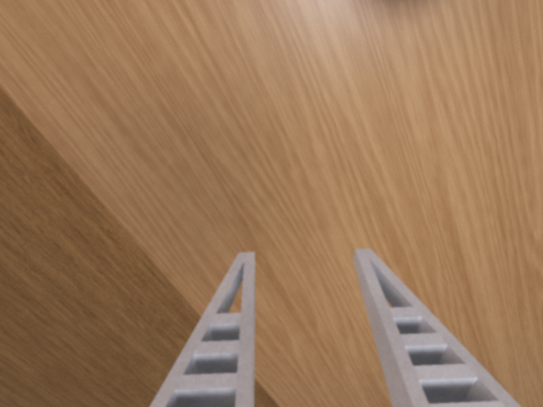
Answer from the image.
Prompt: I want to know how far the point at (59, 206) is from the camera. Give it in cm.
Response: ~132.1 centimeters

Prompt: how far apart the point at (463, 270) and the point at (67, 359)
Give it in cm.
Response: ~201.4 centimeters

Prompt: Is the camera more than 400 centimeters away from the point at (29, 378)?
Response: no

Prompt: What's the z-distance of the point at (78, 2) from the camera, in cm?
Response: ~27.8 centimeters

Prompt: Measure how much further back the point at (67, 359) is relative to the point at (475, 215). Give it in cm.
Response: ~143.6 centimeters

Prompt: Tell me the distance from the viewpoint to the point at (463, 270). Give it in cm.
Response: ~41.0 centimeters

Prompt: How far into the scene is the point at (528, 5), counting from the camera, in cm?
Response: ~27.0 centimeters

Prompt: Report the point-to-point distance between the point at (59, 206) and the point at (475, 215). Give it in cm.
Response: ~138.0 centimeters

